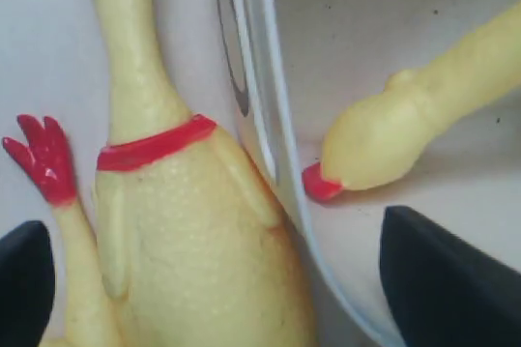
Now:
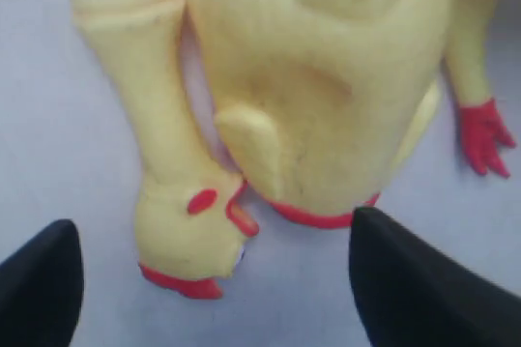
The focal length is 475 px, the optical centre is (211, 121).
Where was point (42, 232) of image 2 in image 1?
on the gripper
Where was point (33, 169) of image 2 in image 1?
out of view
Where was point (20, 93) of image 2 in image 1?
out of view
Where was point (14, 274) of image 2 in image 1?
on the gripper
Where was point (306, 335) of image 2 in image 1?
out of view
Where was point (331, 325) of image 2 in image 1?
out of view
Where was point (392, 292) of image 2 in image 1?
on the gripper
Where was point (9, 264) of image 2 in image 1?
on the gripper
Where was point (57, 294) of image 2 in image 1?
on the gripper
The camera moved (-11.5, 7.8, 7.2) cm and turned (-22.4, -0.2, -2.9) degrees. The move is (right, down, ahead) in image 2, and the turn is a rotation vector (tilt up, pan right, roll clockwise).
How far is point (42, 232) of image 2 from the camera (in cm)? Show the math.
Same point in image 1: it moves with the camera, so can't triangulate
Estimated depth ≈ 11.0 cm
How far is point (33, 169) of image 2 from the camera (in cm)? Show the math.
Same point in image 1: out of view, so can't triangulate
Estimated depth ≈ 21.8 cm
